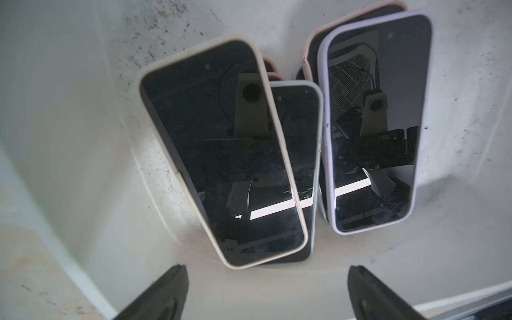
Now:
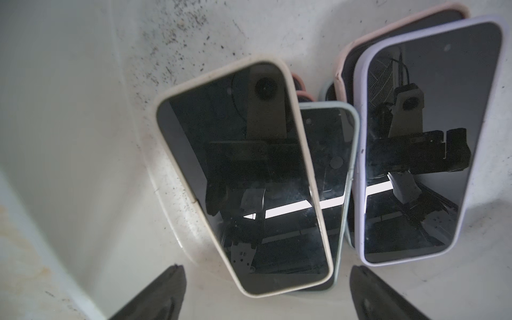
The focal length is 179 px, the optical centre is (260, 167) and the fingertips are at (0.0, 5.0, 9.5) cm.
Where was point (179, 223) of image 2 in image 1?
[163, 204]
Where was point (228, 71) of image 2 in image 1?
[205, 48]
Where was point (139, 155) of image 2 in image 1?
[123, 135]
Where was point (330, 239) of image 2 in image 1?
[304, 210]
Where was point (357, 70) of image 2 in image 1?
[319, 52]
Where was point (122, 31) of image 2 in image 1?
[105, 15]
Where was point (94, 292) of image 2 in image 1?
[87, 264]
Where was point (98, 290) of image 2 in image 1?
[91, 263]
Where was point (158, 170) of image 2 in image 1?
[142, 150]
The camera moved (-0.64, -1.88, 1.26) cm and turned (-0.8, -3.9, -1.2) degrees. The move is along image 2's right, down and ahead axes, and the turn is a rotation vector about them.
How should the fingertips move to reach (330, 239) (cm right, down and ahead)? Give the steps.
Match in image 1: (304, 210)
Lens distortion: small
Without the rotation = (304, 210) rotated by (0.8, 3.9, 1.2) degrees = (316, 209)
Disparity in y = 209 - 239 = -30 px
Pixels from centre = 209 - 167 = 42 px
Depth = (focal length * move down - pixels from centre * move ahead) / disparity = (179 * (-1.88) - 42 * 1.26) / (-30) = (-336.52 - 52.92) / (-30) = -389.44 / (-30) = 13.0 cm
Right of the camera ≈ 5.0 cm
Down from the camera ≈ 4.9 cm
Offset = (right, down, depth) - fingertips = (5.0, 4.9, 13.0) - (0.0, 5.0, 9.5) = (5.0, -0.1, 3.5) cm
Between the fingers? no
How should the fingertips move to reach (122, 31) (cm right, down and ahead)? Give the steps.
Match in image 1: (105, 15)
Lens distortion: small, but non-square pixels can throw off triangulation
Estimated depth ≈ 10.8 cm
Right of the camera ≈ -8.4 cm
Down from the camera ≈ -7.7 cm
Offset = (right, down, depth) - fingertips = (-8.4, -7.7, 10.8) - (0.0, 5.0, 9.5) = (-8.4, -12.7, 1.3) cm
Between the fingers? no
